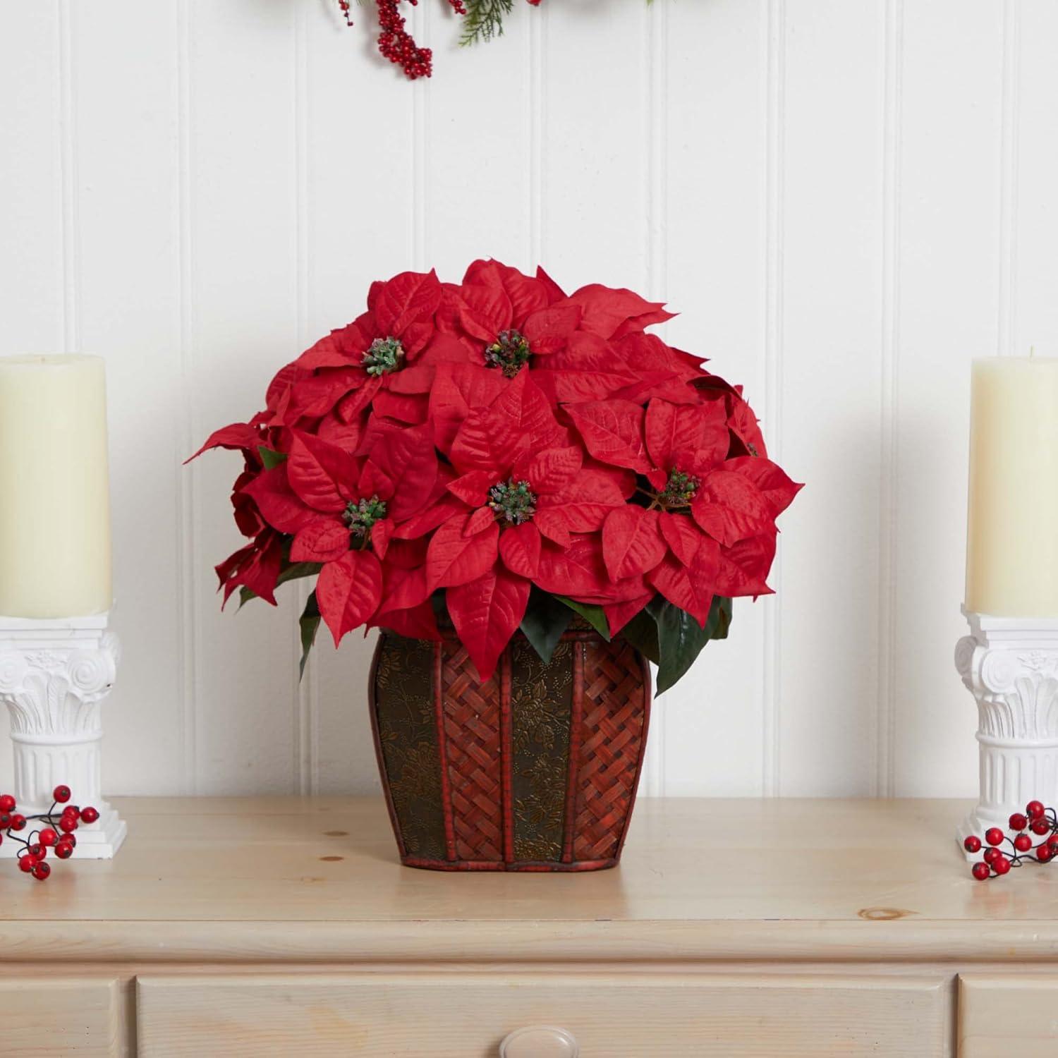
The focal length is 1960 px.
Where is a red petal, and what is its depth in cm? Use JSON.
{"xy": [488, 615], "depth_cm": 133.2}
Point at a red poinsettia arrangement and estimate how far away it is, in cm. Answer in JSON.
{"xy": [505, 472], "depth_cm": 133.9}
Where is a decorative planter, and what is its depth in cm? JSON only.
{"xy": [510, 751], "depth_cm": 140.6}
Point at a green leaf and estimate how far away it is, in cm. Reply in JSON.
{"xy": [685, 636], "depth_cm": 138.3}
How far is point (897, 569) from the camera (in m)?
1.701
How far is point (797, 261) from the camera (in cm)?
167.6
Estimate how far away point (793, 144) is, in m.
1.667
